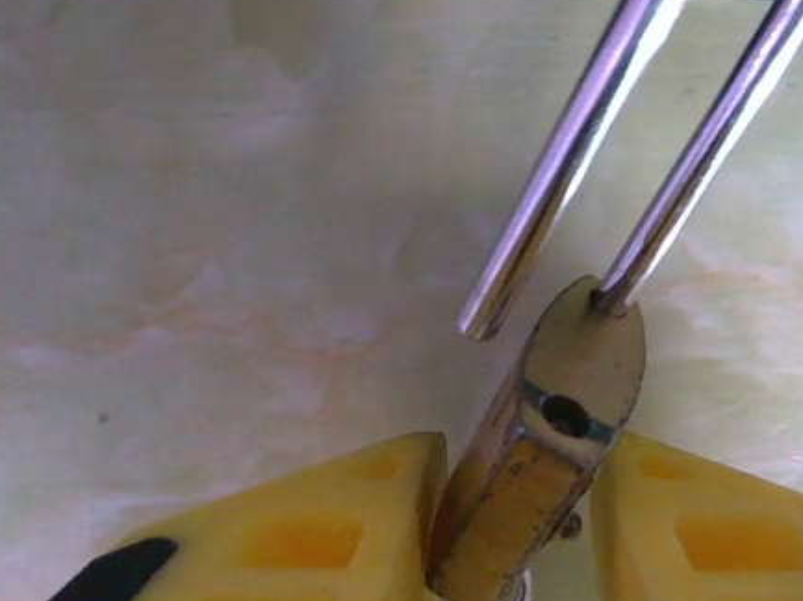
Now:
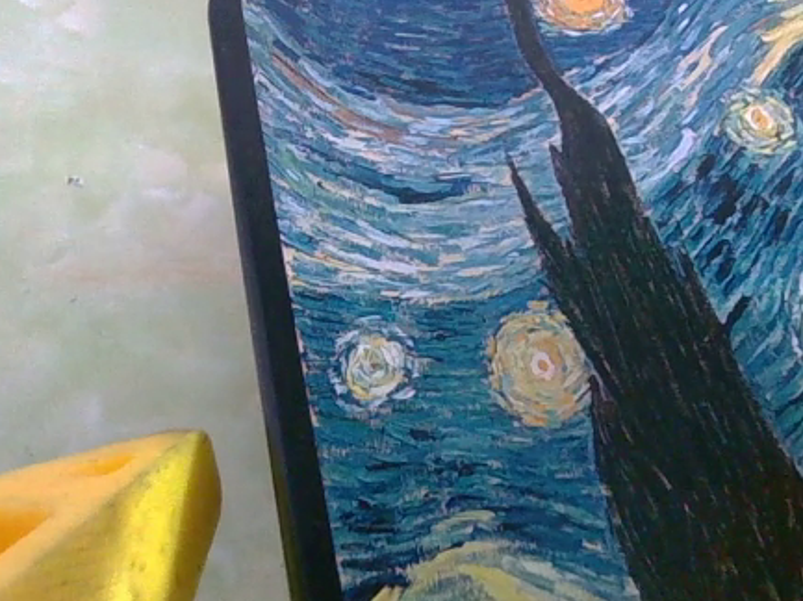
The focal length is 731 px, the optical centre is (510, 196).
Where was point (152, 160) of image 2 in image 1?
out of view
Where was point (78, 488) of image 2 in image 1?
on the gripper
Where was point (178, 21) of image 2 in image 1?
out of view
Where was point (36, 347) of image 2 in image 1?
out of view
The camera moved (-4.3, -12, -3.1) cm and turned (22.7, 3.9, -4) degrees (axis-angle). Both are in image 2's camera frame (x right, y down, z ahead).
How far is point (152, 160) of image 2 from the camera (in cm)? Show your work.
Match in image 1: out of view, so can't triangulate
Depth by eye ≈ 19.2 cm
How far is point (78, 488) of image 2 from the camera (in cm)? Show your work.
Match in image 1: it moves with the camera, so can't triangulate
Depth by eye ≈ 7.4 cm
